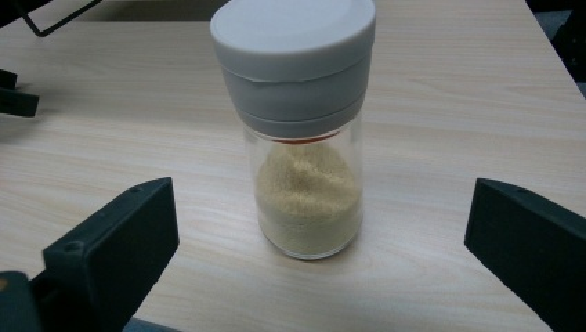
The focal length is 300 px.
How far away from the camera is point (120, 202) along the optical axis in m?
0.072

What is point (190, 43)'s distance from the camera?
39.4cm

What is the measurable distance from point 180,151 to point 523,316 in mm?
254

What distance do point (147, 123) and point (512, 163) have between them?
309 millimetres

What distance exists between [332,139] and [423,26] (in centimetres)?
31.7

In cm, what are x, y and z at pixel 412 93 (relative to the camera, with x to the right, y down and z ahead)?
(11.1, -6.7, 27.8)

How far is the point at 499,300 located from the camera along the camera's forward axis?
0.512 ft

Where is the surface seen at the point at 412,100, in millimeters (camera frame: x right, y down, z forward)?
(109, -59, 271)

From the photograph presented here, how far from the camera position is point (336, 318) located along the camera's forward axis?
0.520ft

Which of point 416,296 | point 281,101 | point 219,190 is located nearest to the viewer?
point 281,101

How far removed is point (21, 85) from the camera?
37.0cm

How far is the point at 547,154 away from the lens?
0.708ft

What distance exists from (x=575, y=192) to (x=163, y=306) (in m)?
0.266

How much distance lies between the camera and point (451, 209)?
0.194 meters

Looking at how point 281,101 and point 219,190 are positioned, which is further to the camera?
point 219,190

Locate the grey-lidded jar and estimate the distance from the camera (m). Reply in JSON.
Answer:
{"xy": [304, 130], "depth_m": 0.109}

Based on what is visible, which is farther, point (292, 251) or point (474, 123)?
point (474, 123)

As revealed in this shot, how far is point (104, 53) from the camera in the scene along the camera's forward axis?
403mm
